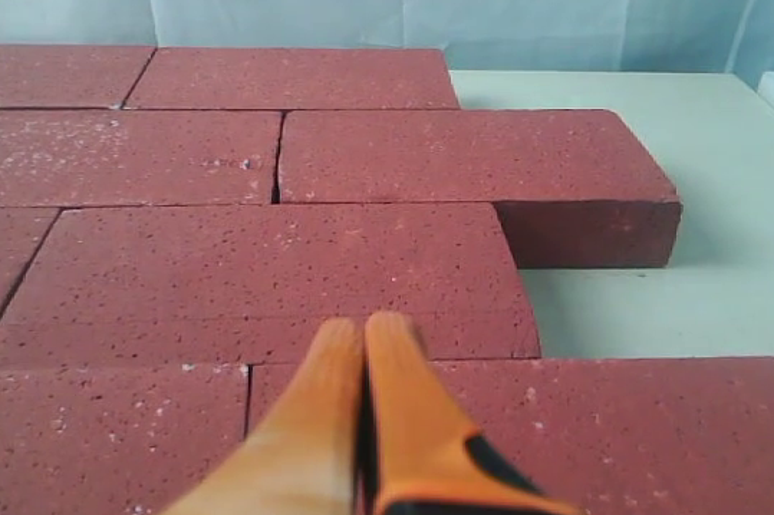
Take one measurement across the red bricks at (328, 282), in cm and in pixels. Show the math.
Real size ≈ 23.5 cm
Edges: (19, 289), (520, 278)
Apparent size = √((520 − 19)² + (289 − 278)²) = 501 px
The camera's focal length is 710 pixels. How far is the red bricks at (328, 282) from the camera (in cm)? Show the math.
Distance from the camera = focal length × real size ÷ apparent size = 710 × 23.5 ÷ 501 = 33.3 cm
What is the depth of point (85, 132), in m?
0.458
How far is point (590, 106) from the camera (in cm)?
62.6
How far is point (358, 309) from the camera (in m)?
0.324
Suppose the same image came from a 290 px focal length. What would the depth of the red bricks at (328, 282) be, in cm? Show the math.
Distance from the camera = focal length × real size ÷ apparent size = 290 × 23.5 ÷ 501 = 13.6 cm
